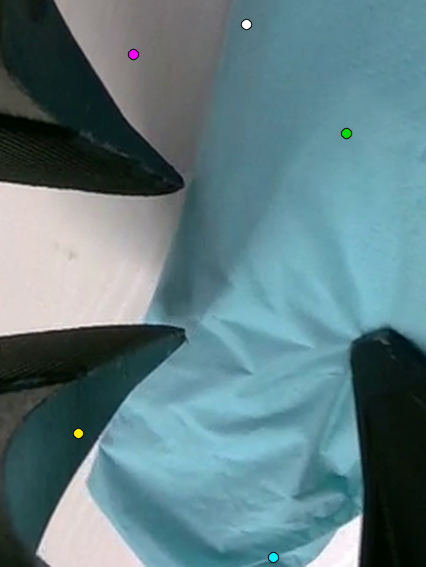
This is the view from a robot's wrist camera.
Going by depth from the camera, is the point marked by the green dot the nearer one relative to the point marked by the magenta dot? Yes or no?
Yes
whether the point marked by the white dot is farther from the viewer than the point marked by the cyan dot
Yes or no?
No
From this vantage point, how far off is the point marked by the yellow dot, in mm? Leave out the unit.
92
